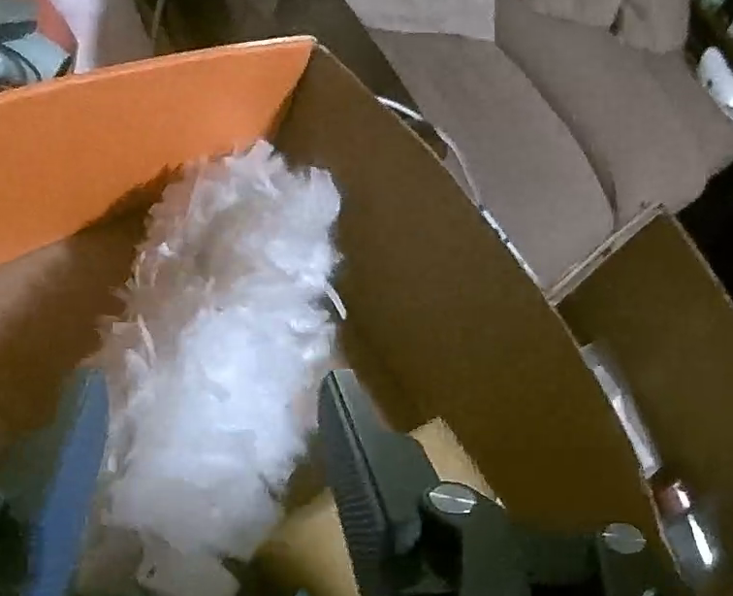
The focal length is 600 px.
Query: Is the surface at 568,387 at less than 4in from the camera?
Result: no
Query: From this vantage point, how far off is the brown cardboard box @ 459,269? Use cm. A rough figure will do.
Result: 25cm
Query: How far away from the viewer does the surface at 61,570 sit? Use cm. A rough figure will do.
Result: 7cm
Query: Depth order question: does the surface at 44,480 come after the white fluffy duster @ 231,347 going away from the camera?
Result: no
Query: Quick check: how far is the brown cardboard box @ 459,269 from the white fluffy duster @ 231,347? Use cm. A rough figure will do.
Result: 12cm
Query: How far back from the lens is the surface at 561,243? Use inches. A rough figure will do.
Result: 30in
